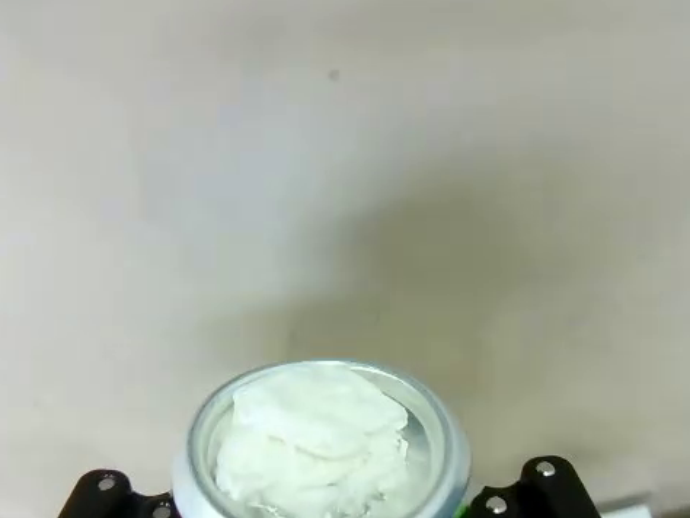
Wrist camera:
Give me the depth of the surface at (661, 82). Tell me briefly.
Approximately 158 mm.
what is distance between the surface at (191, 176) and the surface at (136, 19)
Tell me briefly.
Around 62 mm, point to point.
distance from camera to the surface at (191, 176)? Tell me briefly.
Depth: 181 mm.
